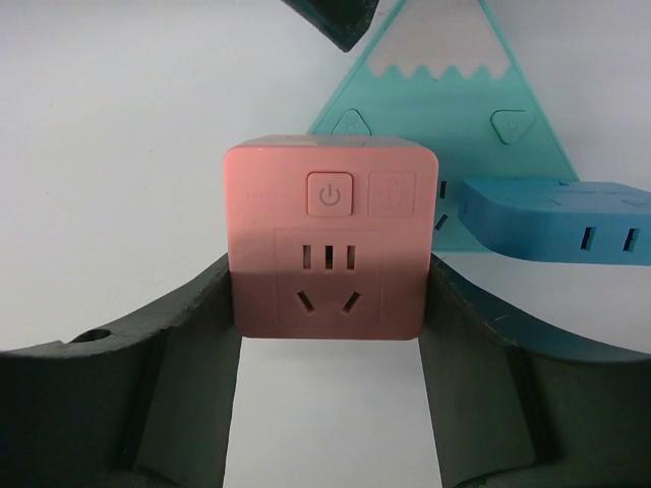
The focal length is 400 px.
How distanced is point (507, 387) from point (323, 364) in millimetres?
160

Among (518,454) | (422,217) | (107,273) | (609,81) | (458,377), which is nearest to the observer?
(518,454)

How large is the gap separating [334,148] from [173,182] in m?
0.130

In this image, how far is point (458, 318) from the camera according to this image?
3.74 inches

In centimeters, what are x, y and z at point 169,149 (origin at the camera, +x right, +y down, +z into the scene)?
(-8.0, -4.6, 20.7)

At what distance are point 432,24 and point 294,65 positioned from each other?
69 mm

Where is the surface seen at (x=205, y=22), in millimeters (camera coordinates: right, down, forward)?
(-56, -105, 193)

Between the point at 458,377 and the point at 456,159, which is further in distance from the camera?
the point at 456,159

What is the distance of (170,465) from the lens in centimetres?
7.9

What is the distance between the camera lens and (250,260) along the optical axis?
0.397 ft

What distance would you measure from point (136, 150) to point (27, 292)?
4.12 inches

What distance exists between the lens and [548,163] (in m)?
0.191

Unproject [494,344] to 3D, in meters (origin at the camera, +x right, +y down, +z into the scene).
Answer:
(0.033, 0.020, 0.073)

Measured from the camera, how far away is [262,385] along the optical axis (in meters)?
0.219

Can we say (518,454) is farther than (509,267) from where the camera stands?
No

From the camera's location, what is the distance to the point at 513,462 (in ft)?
0.220

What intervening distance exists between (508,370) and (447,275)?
0.048m

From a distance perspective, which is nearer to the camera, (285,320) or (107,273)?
(285,320)

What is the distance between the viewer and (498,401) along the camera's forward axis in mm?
72

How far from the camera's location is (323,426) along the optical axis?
217 millimetres

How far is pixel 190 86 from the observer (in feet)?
0.653

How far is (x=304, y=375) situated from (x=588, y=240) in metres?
0.153

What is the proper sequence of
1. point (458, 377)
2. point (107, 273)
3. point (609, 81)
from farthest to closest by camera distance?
1. point (107, 273)
2. point (609, 81)
3. point (458, 377)
